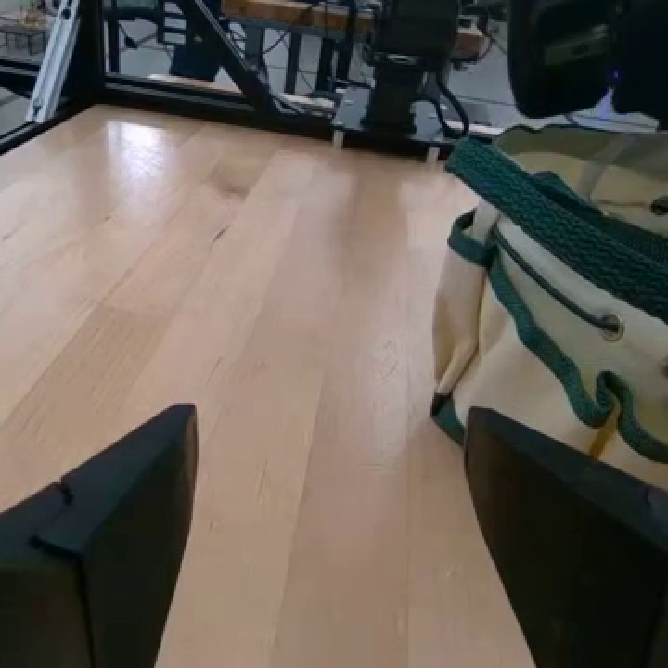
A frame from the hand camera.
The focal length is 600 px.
What is the current distance between the fingertips and the bag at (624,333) (millimeters)? Leave out the unit. -> 118
